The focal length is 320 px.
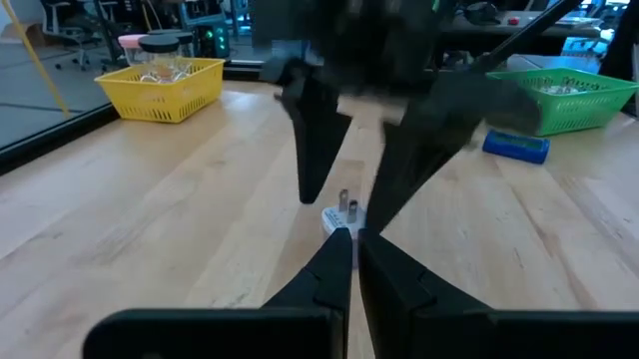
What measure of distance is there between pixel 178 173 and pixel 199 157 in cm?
3.6

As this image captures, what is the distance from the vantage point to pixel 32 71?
394.0cm

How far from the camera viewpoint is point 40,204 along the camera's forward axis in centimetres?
27.5

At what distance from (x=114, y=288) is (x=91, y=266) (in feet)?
0.102

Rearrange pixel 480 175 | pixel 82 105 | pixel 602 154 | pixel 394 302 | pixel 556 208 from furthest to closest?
pixel 82 105 → pixel 602 154 → pixel 480 175 → pixel 556 208 → pixel 394 302

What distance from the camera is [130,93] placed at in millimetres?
412

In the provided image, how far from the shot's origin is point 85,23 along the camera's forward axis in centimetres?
380.4

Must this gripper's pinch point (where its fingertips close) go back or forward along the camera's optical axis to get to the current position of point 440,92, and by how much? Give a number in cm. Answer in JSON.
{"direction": "forward", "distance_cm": 3.0}

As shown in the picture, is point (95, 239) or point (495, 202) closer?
point (95, 239)

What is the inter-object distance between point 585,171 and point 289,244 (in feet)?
1.029

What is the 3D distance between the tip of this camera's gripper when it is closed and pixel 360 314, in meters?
0.097

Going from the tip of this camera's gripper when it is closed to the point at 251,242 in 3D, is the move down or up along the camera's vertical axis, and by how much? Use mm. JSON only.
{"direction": "down", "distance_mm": 25}

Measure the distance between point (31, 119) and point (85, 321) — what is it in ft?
11.355

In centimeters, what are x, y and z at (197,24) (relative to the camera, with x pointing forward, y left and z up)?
(411.5, 160.2, 204.1)

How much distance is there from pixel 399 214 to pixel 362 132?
0.570ft

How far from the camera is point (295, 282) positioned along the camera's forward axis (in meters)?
0.068

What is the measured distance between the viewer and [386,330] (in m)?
0.074

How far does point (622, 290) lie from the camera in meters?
0.201

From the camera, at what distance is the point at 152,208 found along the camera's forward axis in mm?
271

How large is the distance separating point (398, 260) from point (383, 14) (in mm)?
124

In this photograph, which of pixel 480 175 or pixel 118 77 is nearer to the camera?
pixel 480 175

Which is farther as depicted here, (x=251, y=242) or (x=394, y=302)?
(x=251, y=242)

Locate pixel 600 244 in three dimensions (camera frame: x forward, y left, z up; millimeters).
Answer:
(236, -205, -45)

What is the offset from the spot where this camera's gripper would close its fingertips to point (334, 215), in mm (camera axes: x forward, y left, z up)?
(101, 2, -2)

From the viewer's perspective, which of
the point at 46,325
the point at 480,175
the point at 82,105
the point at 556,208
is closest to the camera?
the point at 46,325

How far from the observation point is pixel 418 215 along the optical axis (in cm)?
26.5

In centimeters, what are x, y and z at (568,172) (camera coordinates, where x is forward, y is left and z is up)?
(32.6, -25.1, 1.2)
